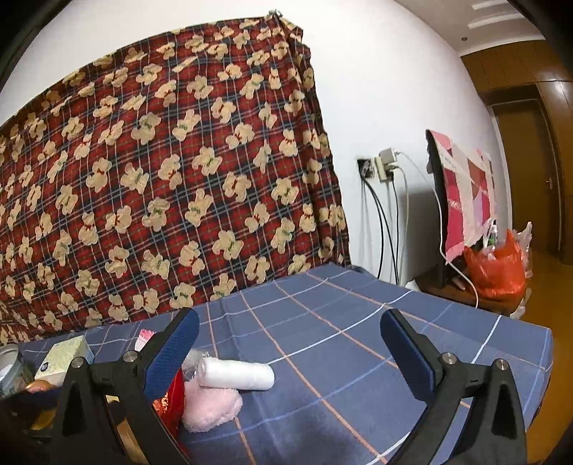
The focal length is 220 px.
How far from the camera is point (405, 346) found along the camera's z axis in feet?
0.254

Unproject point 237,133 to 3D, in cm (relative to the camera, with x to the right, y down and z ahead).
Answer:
(-12.8, -28.4, 49.1)

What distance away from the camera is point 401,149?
739 mm

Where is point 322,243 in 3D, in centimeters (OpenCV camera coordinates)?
(9.6, -0.8, 62.1)

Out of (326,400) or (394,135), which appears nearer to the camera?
(326,400)

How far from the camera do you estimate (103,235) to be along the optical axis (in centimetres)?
37.2

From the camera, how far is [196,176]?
47.3 cm

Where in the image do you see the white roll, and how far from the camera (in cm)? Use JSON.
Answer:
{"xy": [236, 373], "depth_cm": 18.9}

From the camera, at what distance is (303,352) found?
0.272 m

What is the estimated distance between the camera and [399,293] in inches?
14.49

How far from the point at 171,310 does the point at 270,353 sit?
333 millimetres

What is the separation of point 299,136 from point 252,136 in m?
0.137

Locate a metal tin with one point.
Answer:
[9,365]

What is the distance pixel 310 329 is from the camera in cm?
32.7

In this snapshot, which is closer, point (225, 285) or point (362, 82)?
point (225, 285)

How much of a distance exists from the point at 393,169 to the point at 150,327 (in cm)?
86.7

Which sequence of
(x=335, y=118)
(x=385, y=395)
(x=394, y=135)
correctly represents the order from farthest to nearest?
(x=394, y=135) → (x=335, y=118) → (x=385, y=395)

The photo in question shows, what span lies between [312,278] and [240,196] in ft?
0.884

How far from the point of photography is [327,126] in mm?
620
